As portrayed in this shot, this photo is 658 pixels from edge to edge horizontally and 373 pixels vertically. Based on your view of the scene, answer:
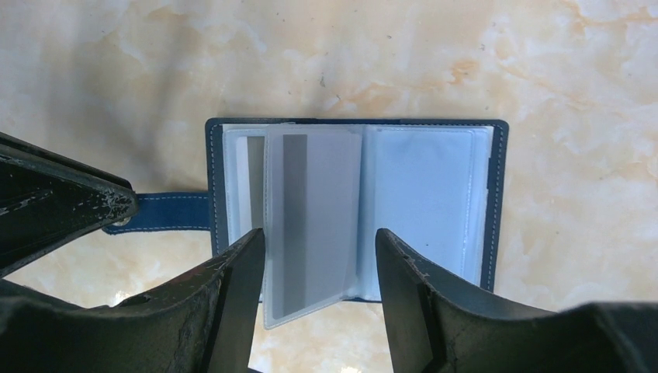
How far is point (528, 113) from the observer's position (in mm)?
175

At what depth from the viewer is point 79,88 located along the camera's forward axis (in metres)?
0.18

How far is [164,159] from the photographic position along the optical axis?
0.610 feet

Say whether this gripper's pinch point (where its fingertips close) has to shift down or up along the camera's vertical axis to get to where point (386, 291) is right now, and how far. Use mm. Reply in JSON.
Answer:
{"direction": "down", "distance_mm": 18}

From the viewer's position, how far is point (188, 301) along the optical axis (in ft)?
0.23

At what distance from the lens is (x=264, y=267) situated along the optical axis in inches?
5.61

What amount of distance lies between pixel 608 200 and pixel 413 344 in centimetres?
16.6

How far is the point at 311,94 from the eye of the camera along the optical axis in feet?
0.58

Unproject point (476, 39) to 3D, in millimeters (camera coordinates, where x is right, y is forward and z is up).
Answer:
(75, 169, 76)

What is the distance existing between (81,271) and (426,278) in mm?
210

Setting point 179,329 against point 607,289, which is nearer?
point 179,329

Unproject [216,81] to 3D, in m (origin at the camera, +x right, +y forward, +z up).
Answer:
(-0.059, 0.177, 0.057)

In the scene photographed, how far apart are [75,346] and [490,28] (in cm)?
19.7

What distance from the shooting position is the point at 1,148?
12.1 centimetres

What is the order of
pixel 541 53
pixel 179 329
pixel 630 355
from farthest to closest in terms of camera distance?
pixel 541 53 > pixel 179 329 > pixel 630 355

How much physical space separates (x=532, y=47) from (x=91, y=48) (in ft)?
0.75

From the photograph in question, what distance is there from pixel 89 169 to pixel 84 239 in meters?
0.07

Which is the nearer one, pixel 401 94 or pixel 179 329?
pixel 179 329

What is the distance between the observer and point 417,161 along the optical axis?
0.568 ft

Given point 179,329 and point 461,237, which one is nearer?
point 179,329

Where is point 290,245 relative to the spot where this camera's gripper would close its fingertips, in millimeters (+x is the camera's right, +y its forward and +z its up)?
(-13, 0, -5)

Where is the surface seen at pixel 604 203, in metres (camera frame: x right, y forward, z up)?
(0.152, 0.183, -0.008)

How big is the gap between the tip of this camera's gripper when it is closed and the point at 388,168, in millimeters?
53

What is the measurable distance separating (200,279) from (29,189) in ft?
0.32

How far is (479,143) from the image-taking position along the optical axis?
0.567 feet

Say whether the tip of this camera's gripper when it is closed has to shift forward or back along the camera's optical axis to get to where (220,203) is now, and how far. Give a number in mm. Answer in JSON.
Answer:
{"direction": "forward", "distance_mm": 31}

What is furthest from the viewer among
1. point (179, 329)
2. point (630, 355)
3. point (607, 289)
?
point (607, 289)
